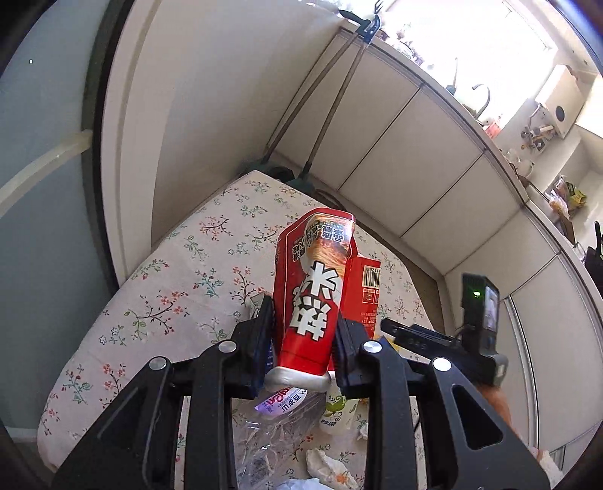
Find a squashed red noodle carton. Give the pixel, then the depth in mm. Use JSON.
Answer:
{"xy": [317, 287], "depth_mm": 89}

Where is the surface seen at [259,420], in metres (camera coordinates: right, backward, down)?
(-0.045, -0.198, 0.190)

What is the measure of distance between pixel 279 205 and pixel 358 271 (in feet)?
1.081

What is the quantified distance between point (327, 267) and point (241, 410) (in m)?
0.215

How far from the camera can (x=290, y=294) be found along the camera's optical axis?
0.098m

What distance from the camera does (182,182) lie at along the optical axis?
49.7 centimetres

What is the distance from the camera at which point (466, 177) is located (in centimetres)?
83.3

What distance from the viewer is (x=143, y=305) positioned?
0.217 metres

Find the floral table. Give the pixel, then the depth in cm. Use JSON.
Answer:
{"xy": [181, 287], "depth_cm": 25.7}

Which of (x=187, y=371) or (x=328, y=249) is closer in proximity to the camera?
(x=187, y=371)

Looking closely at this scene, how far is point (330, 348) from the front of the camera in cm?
8.4

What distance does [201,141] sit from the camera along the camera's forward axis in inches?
18.13

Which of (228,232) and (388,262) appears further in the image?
(388,262)

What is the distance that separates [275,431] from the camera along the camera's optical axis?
203 millimetres

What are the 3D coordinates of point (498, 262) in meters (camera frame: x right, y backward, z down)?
(0.967, -0.832, 0.078)

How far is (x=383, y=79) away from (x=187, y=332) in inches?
39.36

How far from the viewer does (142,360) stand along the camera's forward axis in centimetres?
18.1

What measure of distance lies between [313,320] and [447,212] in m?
1.145

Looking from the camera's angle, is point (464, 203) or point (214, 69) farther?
point (464, 203)
